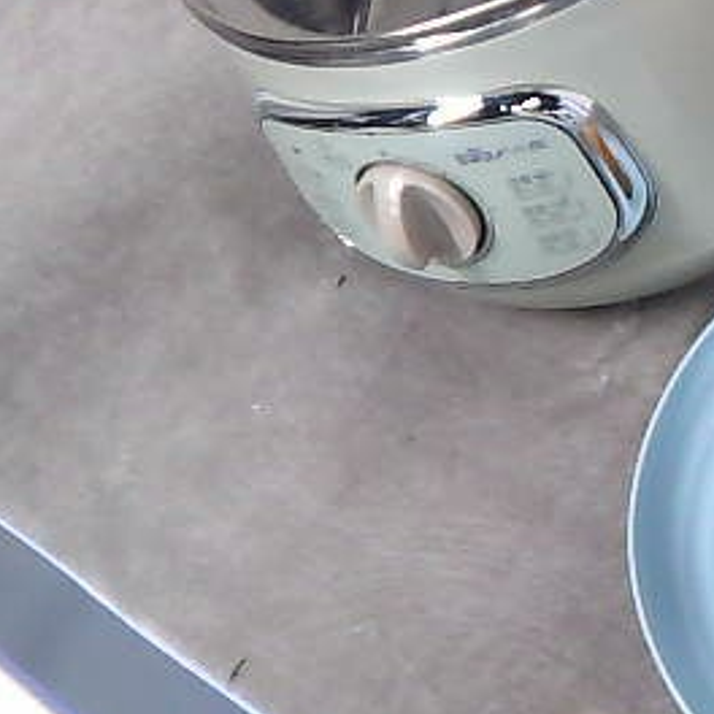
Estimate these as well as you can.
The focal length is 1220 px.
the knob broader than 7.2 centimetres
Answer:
no
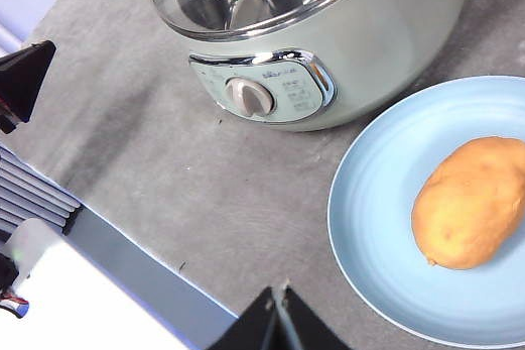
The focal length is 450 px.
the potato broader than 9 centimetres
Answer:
no
